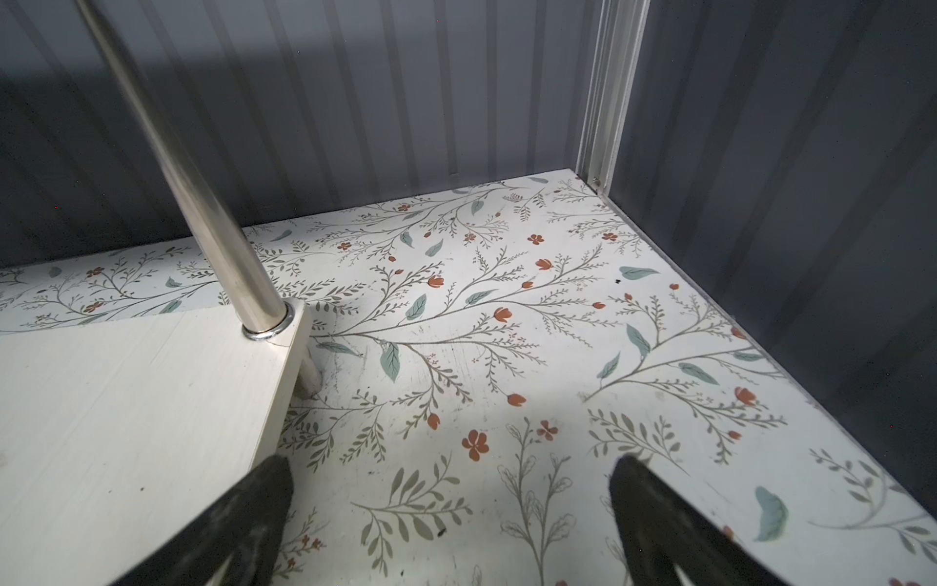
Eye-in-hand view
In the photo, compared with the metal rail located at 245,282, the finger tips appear lower.
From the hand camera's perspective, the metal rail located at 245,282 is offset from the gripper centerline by 9 mm up.
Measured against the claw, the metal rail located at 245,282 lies left.
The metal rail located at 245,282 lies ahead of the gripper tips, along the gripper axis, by 99 mm.
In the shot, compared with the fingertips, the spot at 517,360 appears higher.
